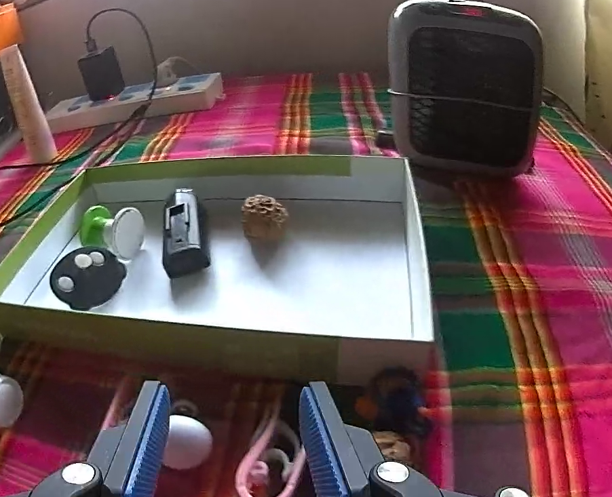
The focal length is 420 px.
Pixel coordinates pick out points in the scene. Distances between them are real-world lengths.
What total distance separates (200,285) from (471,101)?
0.719 feet

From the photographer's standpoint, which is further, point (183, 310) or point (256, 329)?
point (183, 310)

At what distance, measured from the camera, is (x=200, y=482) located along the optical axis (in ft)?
0.472

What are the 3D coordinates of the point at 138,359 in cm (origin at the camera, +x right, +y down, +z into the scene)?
(-8.2, 5.5, 19.0)

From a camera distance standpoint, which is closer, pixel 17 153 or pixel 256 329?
pixel 256 329

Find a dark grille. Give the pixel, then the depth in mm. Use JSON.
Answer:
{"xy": [468, 89], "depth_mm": 264}

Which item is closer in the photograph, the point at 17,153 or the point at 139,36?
the point at 17,153

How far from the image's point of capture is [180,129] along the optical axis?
1.349ft

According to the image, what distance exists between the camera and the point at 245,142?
1.207 ft

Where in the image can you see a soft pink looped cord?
[268,479]

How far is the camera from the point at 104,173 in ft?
0.952

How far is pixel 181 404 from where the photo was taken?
0.163 m

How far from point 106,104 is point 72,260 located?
32.4cm

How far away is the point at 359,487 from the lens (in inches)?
2.84

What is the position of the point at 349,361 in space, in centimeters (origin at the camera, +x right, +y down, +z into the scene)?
(1.8, 4.5, 16.5)

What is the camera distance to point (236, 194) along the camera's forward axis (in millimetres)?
292

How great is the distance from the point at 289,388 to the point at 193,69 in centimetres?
49.7

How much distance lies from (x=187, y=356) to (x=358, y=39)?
1.737ft

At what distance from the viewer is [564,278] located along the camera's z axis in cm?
22.3
